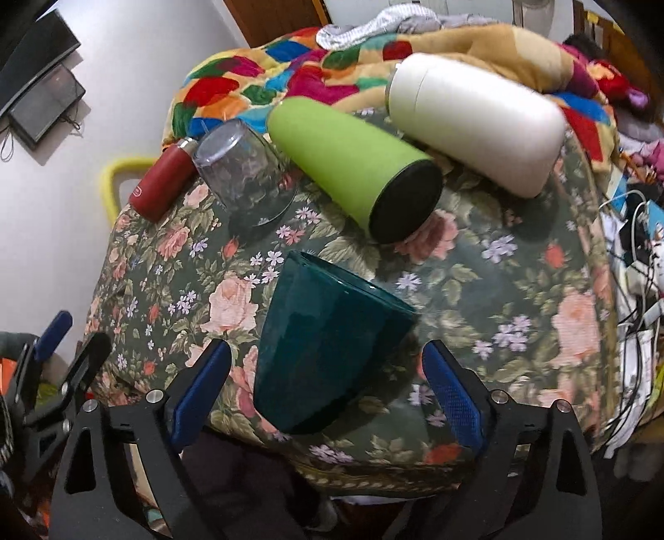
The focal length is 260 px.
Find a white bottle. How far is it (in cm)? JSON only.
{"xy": [472, 125], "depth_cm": 12.7}
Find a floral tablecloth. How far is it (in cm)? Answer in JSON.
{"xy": [518, 291], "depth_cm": 13.5}
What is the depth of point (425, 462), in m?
0.117
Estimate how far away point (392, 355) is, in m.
0.150
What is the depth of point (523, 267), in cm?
13.8
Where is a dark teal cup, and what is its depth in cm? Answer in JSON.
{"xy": [328, 344], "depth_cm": 10.1}
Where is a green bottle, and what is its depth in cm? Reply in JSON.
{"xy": [357, 166], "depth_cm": 14.1}
